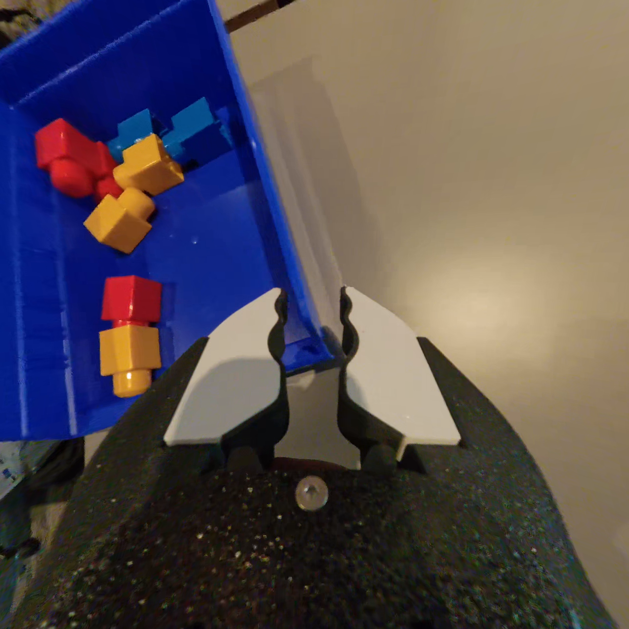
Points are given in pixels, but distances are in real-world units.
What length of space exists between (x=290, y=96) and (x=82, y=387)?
32.0 centimetres

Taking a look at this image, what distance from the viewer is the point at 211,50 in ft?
0.750

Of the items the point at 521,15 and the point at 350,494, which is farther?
the point at 521,15

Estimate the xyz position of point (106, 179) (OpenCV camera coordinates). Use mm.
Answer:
(-203, -132, 258)

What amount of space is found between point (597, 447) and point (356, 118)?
302 millimetres

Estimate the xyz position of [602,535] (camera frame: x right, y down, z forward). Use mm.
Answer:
(170, 130, 155)

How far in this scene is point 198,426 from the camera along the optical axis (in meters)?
0.065

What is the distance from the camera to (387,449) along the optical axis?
61 mm

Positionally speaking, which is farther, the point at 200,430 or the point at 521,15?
the point at 521,15

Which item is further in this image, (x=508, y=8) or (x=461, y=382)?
(x=508, y=8)

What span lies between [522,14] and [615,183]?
165 mm

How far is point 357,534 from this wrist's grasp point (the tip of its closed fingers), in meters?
0.110

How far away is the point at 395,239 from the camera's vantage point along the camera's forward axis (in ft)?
0.700

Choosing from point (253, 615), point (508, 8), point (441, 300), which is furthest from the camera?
point (508, 8)

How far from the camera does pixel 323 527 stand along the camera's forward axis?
46 millimetres

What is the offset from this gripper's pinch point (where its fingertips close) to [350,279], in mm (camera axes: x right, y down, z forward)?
(30, -19, 73)

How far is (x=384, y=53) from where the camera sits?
0.797ft

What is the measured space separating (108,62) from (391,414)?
33.9cm

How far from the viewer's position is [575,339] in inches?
6.85

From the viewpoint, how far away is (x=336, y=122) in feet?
0.798

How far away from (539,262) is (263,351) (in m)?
0.207

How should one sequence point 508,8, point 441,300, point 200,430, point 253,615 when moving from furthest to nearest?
point 508,8 > point 441,300 > point 200,430 > point 253,615

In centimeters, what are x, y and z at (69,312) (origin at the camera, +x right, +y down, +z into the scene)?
(-20.3, -0.2, 21.8)

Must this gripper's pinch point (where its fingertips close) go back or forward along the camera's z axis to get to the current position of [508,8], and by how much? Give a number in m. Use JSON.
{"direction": "forward", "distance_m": 0.077}

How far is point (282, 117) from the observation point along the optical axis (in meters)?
0.258

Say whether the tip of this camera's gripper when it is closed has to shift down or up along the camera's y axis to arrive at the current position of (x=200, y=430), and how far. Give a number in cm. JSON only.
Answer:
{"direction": "down", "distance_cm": 3.8}

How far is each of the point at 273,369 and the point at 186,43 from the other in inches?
11.66
